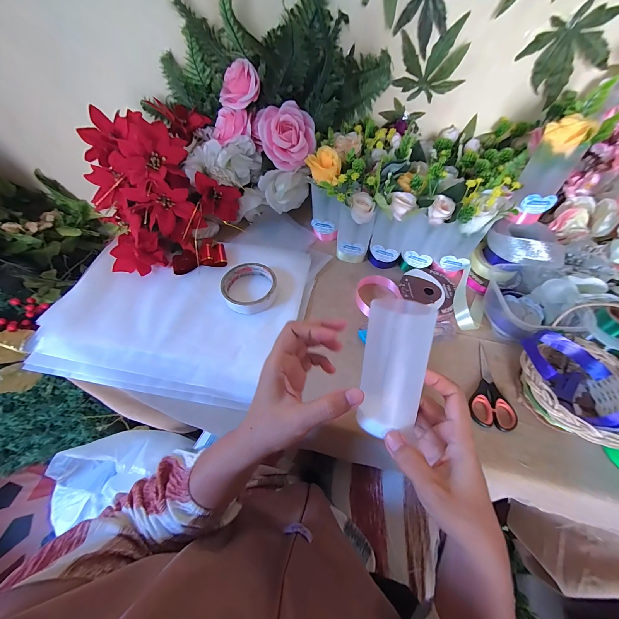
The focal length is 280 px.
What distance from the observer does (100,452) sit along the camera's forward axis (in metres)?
0.640

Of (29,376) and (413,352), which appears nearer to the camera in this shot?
(413,352)

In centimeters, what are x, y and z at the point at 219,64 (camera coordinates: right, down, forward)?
(-16.0, -43.6, 49.5)

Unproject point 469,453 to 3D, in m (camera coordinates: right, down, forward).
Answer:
(0.131, 0.118, 0.227)

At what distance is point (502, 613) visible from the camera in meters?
0.218

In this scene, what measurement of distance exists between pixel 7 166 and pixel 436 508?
4.745ft

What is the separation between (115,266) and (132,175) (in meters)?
0.151

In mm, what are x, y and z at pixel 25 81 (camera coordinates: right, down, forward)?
(-839, -673, 819)

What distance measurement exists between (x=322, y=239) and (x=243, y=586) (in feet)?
1.618

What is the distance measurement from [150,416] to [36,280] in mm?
500

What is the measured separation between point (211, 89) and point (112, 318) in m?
0.451

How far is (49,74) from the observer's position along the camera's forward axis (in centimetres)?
85.5

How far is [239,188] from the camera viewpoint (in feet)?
1.683

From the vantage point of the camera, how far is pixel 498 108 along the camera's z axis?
1.486 ft

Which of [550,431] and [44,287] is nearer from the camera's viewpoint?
[550,431]

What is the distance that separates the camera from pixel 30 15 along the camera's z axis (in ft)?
2.460

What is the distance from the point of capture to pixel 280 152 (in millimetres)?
464

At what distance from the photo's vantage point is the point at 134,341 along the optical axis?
1.330 ft

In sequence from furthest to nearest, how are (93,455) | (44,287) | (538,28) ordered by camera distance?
1. (44,287)
2. (93,455)
3. (538,28)

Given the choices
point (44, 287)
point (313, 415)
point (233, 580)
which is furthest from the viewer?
point (44, 287)

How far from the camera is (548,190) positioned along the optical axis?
0.398 m

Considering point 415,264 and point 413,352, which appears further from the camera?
point 415,264

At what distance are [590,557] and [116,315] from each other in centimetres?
88.5
